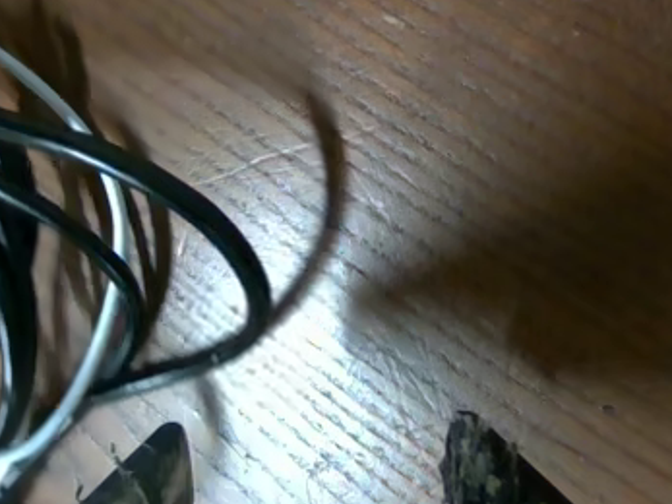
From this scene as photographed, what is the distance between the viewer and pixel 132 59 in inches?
4.85

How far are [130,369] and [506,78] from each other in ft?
0.32

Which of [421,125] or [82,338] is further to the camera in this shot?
[82,338]

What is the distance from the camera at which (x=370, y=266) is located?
0.384 ft

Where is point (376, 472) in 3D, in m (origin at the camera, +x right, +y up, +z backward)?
(0.008, -0.044, -0.126)

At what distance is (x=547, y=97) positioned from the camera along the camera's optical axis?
0.10 metres

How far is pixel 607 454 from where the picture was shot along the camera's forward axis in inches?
4.37

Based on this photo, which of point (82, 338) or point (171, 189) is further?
point (82, 338)

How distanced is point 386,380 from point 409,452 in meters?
0.01

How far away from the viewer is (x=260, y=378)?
130 millimetres

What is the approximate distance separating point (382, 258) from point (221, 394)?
0.155 feet

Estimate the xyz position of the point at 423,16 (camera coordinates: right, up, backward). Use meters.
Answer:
(0.014, 0.039, -0.105)

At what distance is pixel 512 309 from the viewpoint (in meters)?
0.11

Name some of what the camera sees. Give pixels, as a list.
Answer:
- black cable (212, 231)

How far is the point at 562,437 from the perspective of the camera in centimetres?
11.3

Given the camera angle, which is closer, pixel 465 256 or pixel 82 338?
pixel 465 256

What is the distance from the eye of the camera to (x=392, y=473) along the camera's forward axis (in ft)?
0.41

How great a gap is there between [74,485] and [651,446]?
129 millimetres
